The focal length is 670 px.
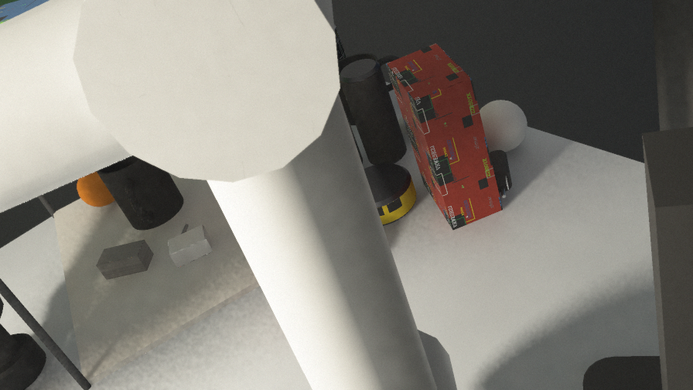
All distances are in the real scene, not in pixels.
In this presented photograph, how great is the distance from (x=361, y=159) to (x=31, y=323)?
438 millimetres

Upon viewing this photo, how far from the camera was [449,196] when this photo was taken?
28.17 inches

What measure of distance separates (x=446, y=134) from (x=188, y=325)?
0.353 metres

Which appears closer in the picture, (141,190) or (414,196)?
(414,196)

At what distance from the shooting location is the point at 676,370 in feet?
1.116

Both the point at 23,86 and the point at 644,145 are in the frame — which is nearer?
the point at 23,86

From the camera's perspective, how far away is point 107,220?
3.246 feet

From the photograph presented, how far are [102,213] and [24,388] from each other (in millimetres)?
316

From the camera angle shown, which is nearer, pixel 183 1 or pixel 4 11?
pixel 183 1

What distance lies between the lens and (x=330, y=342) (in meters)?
0.343

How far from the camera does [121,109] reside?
0.246 meters

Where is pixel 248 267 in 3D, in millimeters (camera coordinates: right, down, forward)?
(-115, 85, 793)

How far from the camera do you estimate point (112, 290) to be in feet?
2.768

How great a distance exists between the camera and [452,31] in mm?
2617

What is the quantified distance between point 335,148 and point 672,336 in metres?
0.187

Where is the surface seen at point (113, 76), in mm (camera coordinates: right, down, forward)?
(-82, -42, 239)

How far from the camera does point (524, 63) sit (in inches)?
88.37
